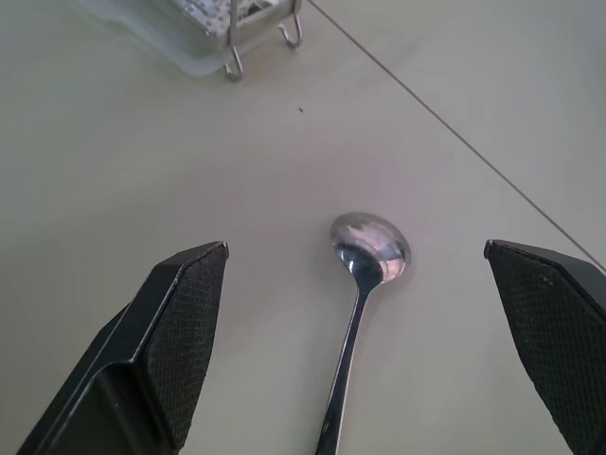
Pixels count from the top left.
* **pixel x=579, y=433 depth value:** 0.067 m.
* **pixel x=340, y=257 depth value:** 0.190 m.
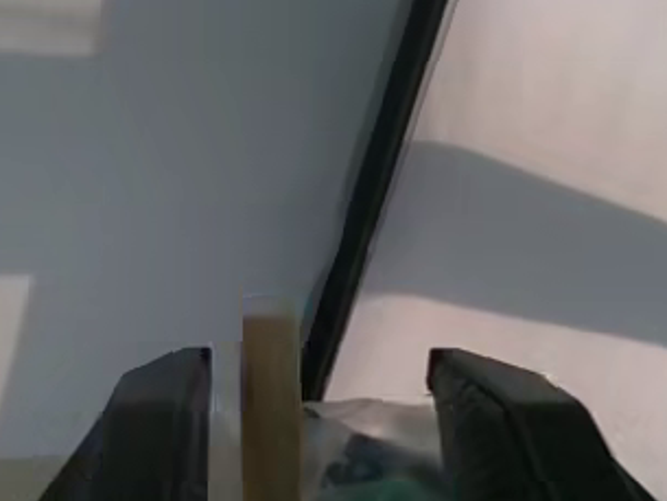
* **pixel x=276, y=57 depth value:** 0.829 m.
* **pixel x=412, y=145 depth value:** 0.925 m.
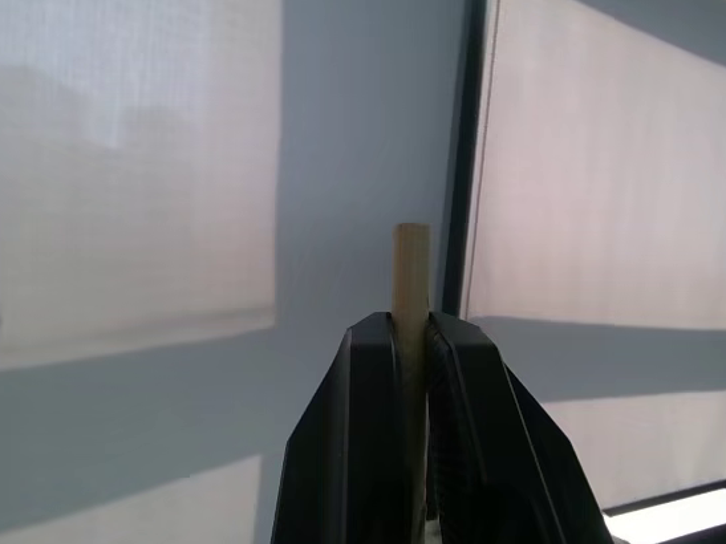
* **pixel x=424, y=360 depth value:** 0.092 m.
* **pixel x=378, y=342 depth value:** 0.079 m.
